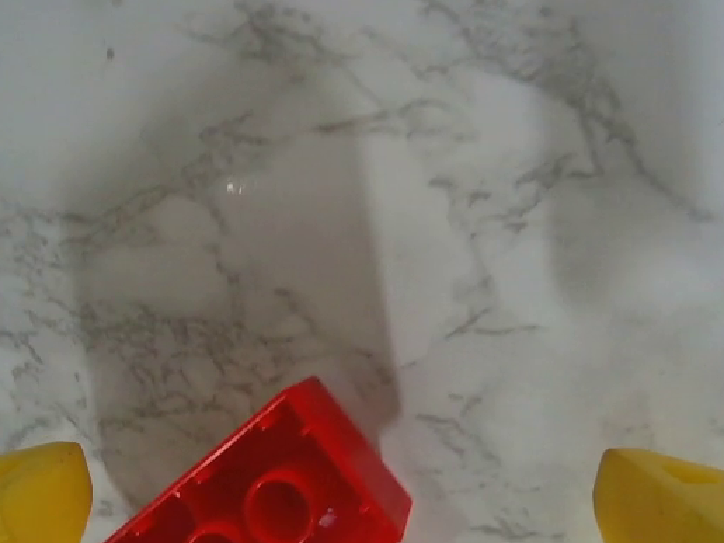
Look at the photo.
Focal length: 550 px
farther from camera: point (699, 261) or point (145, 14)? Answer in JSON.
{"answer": "point (145, 14)"}

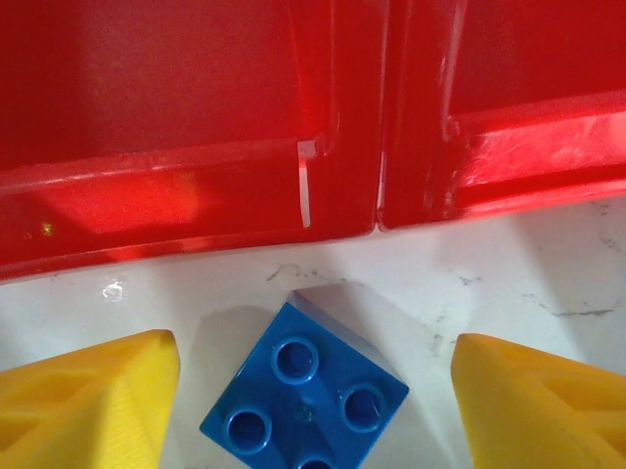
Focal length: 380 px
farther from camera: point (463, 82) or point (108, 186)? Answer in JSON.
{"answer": "point (463, 82)"}

